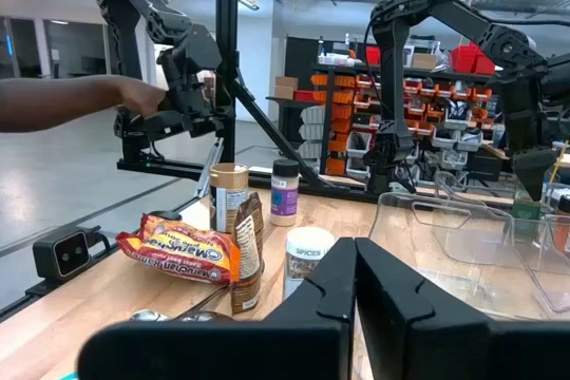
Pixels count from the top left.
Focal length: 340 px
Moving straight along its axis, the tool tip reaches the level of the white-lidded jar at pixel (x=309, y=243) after 18.3 cm.
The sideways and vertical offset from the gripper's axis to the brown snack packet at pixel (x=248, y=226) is 8.6 cm left and 10.5 cm down.
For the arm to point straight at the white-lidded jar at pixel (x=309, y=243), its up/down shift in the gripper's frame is 10.1 cm down.
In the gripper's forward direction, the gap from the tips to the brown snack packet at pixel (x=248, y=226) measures 22.5 cm.
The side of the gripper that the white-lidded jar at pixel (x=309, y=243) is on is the left.
